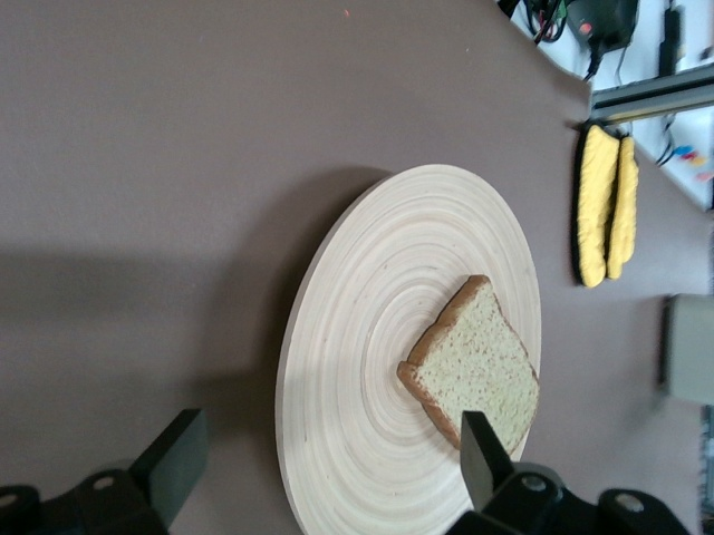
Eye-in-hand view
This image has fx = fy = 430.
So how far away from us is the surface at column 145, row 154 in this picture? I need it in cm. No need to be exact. 21
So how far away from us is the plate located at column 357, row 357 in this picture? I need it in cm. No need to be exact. 30
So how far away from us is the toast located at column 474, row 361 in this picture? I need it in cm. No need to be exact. 36
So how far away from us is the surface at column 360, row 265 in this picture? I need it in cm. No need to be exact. 29
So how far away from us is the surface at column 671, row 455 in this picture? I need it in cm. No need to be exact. 112
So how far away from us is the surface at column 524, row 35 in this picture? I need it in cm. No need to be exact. 49
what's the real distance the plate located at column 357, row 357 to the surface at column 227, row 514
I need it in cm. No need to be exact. 12
